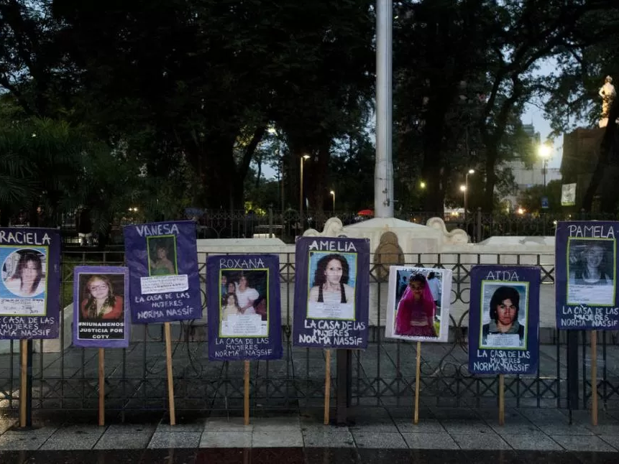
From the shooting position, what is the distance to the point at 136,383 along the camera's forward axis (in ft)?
25.3

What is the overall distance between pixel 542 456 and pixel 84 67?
23251mm

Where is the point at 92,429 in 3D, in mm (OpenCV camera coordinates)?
(-1991, 1816, 6054)

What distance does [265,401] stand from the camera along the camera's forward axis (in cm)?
704

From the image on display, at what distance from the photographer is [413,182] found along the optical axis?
53.4 metres

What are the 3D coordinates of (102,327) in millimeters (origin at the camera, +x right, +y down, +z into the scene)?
(-1935, 890, 6172)

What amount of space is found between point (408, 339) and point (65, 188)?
12.9 metres

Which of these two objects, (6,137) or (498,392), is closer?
(498,392)

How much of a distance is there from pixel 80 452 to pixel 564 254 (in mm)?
4720

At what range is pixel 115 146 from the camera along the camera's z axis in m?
28.0

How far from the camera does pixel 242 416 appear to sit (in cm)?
649

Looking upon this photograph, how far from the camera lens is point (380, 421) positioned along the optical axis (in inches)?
251

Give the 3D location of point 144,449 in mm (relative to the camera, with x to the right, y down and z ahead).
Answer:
(-1390, 1828, 5555)

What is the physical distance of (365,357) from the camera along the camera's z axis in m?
9.13

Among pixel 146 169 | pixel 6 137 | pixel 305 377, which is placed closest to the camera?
pixel 305 377

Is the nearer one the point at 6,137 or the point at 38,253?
the point at 38,253

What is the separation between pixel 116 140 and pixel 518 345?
2397 centimetres

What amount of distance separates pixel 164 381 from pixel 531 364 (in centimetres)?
373

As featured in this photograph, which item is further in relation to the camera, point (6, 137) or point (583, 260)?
point (6, 137)

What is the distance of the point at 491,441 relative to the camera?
582 cm

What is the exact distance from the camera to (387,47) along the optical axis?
15.5 meters

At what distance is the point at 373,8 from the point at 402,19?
104 inches

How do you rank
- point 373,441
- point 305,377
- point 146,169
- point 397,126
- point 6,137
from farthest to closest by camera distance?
point 397,126 → point 146,169 → point 6,137 → point 305,377 → point 373,441
